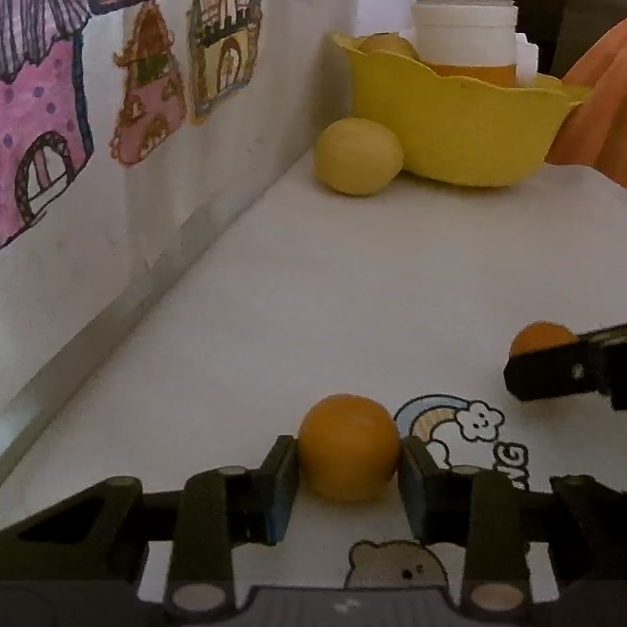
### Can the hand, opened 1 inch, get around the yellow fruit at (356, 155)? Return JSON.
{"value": false}

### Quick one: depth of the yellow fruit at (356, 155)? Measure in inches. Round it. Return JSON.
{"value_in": 13}

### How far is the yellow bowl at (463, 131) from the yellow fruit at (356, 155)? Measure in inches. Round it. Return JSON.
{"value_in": 3}

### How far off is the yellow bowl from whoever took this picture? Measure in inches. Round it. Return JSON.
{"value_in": 13}

